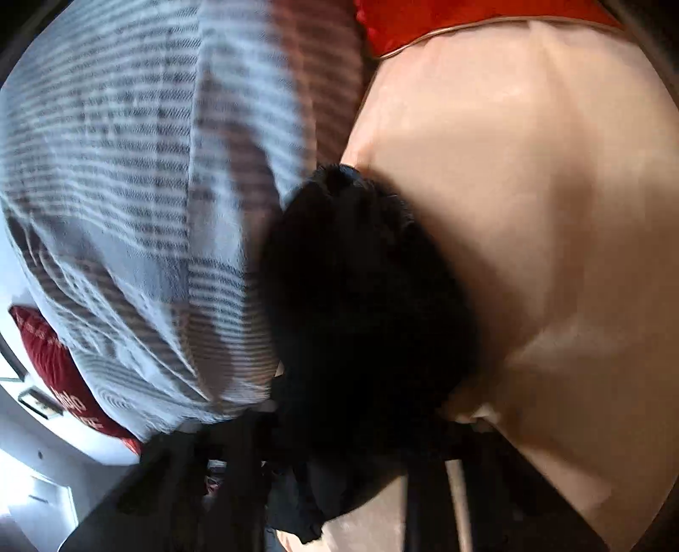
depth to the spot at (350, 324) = 0.107 m
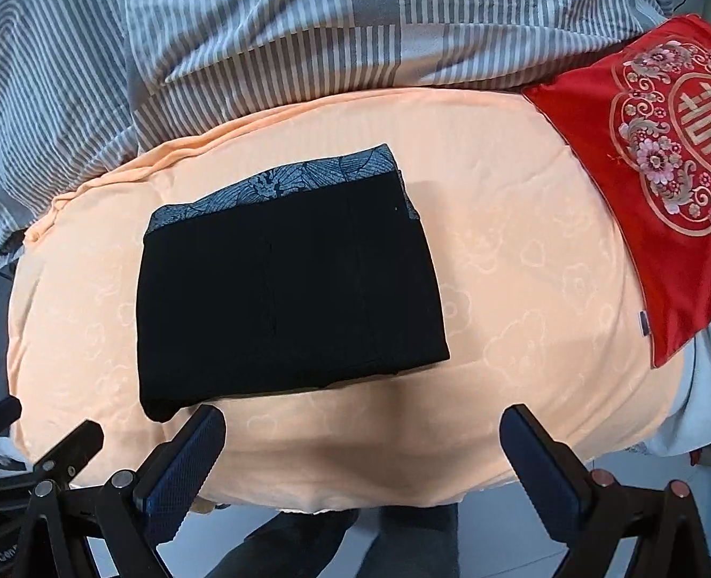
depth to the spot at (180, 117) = 0.350 m
